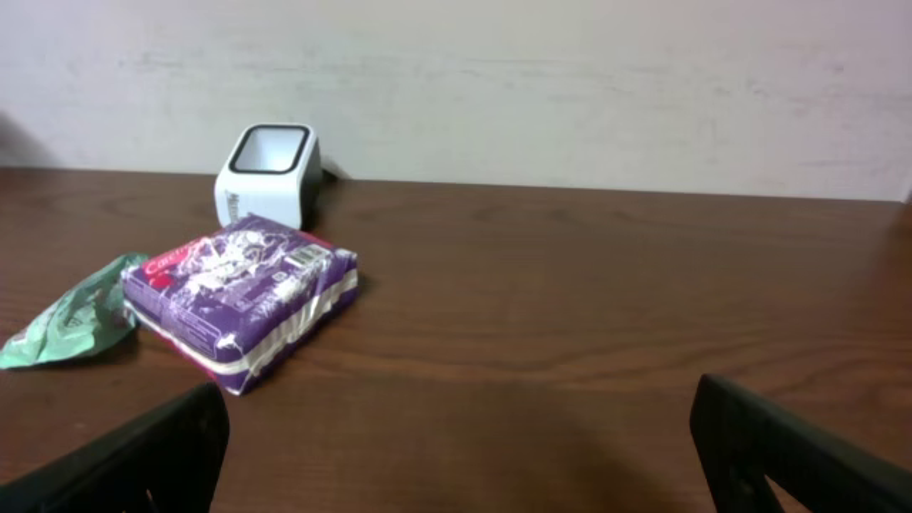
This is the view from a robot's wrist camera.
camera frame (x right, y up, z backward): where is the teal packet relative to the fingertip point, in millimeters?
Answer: -245, -11, -209
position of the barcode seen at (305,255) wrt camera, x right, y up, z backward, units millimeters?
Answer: -108, -1, -342
